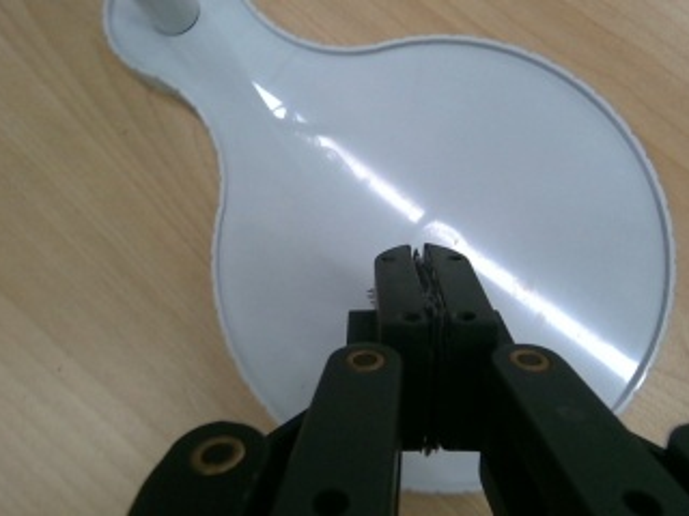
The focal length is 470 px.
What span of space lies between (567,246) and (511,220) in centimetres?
2.2

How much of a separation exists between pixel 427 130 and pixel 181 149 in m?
0.102

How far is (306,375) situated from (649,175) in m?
0.145

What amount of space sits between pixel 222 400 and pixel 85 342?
0.062m

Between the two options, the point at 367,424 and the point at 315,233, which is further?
the point at 315,233

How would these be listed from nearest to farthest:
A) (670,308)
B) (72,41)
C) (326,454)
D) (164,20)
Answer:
1. (326,454)
2. (670,308)
3. (164,20)
4. (72,41)

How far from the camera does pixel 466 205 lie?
174mm

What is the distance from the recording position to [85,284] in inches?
7.87

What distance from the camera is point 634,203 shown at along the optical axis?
16.4 centimetres

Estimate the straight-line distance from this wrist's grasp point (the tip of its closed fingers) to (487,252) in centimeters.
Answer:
7.1

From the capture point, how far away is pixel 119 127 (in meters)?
0.205

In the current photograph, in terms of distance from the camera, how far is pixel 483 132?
0.574 feet

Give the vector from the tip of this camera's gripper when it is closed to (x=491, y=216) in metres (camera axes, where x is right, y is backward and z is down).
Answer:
(0.039, -0.061, -0.024)

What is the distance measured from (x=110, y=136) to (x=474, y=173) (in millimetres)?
153

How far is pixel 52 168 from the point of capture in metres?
0.207

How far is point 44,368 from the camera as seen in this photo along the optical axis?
0.652 feet

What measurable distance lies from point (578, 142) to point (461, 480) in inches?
5.14

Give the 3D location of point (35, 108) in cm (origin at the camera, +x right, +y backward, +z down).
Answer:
(-13.3, -21.0, -6.5)

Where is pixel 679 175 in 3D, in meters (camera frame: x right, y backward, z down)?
(0.131, -0.173, -0.033)

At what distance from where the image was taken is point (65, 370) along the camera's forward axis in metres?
0.197

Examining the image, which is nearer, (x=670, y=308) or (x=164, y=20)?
(x=670, y=308)

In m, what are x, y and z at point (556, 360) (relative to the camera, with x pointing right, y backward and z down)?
(0.033, -0.071, 0.016)

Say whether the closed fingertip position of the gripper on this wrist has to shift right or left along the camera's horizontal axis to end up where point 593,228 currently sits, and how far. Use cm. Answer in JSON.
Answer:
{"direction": "right", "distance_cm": 7.5}

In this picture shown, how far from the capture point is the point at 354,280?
17.6cm

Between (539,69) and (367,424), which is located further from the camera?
(539,69)

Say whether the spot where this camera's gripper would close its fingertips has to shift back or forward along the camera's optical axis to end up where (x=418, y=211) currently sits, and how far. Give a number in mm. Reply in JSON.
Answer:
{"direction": "forward", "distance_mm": 64}

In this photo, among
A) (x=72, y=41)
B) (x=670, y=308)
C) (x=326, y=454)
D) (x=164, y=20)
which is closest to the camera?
(x=326, y=454)
